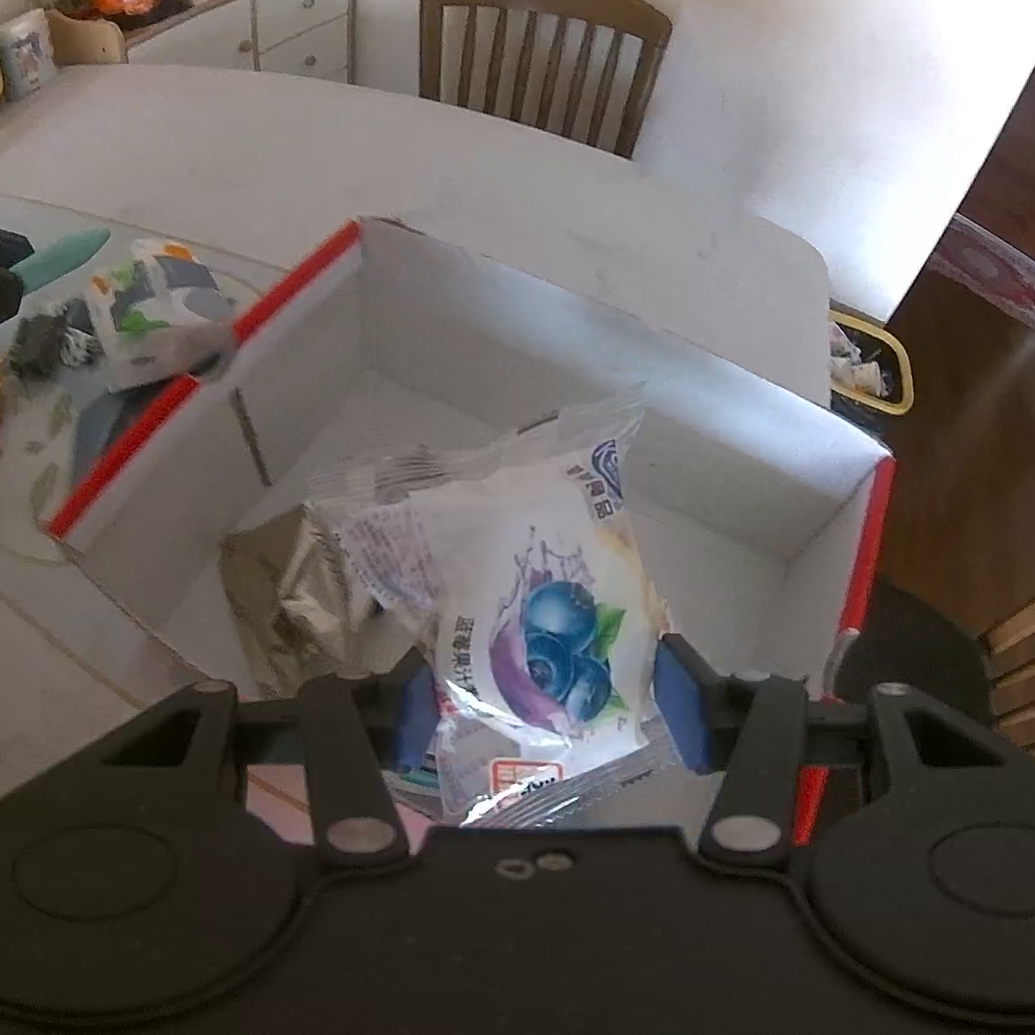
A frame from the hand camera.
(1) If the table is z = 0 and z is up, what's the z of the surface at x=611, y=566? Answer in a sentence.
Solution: Its height is 18.0 centimetres.
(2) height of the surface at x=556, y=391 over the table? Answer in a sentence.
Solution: It's 5.0 centimetres up.
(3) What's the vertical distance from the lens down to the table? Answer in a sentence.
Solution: The camera is at 29.6 centimetres.
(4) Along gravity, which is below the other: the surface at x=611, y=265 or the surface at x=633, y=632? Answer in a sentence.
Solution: It's the surface at x=611, y=265.
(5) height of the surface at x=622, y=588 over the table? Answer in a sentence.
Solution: Its height is 17.7 centimetres.
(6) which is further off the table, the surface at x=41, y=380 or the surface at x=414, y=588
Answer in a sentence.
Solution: The surface at x=414, y=588 is higher.
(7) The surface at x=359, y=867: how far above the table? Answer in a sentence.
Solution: Its height is 23.3 centimetres.
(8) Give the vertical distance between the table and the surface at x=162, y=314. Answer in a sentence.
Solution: It's 4.3 centimetres up.
